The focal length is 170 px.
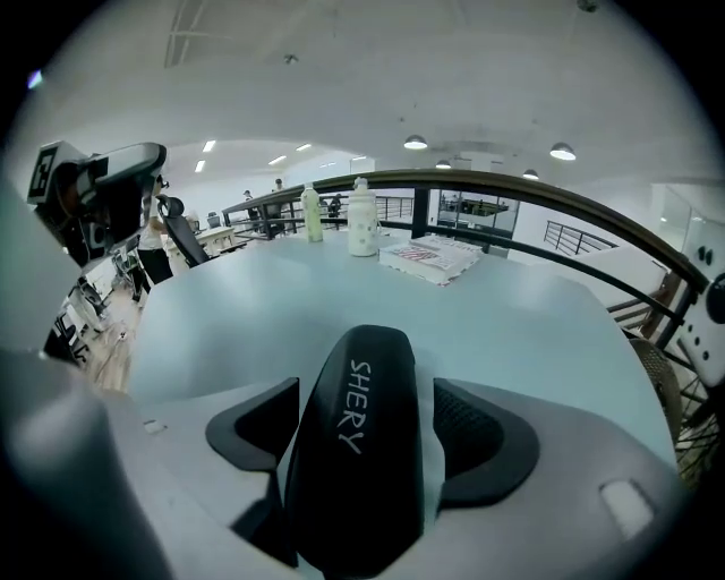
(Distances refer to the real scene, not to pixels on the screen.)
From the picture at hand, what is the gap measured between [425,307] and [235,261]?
24.04 inches

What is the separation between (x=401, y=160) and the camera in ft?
16.145

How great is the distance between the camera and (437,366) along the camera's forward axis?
0.532 ft

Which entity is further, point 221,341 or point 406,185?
point 406,185

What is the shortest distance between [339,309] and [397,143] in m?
6.015

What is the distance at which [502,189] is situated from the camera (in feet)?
1.415

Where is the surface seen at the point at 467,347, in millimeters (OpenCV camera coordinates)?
(126, 65, 181)

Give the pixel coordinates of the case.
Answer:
(357, 454)

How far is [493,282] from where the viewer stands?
0.322 m

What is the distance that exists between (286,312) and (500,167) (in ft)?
22.933

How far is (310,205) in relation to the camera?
56.2cm

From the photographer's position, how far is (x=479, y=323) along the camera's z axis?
21.5cm

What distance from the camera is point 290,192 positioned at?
1047 millimetres

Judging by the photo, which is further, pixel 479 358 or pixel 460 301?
pixel 460 301

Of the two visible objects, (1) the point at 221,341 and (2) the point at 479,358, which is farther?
(1) the point at 221,341

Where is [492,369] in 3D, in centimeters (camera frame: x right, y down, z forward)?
(14.0, 8.3, 14.9)

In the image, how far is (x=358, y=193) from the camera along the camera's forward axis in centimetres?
38.5

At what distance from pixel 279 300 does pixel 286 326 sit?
0.258ft
